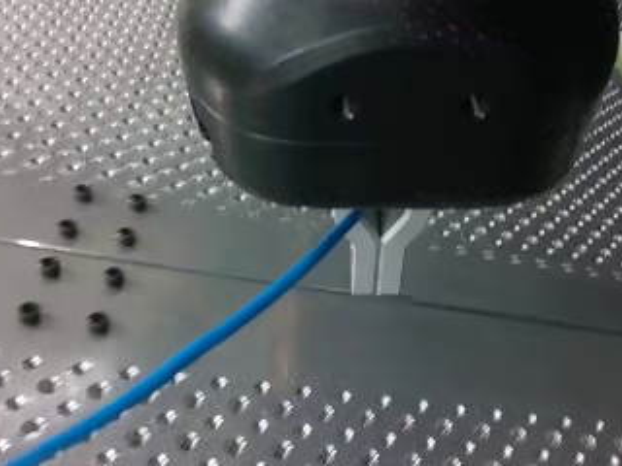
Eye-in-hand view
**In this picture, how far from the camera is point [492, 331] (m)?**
0.340

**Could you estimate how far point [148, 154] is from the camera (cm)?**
38.9

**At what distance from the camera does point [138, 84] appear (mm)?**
448

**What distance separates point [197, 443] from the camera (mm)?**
248

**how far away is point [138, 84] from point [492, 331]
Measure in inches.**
12.1

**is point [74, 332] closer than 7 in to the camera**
No.

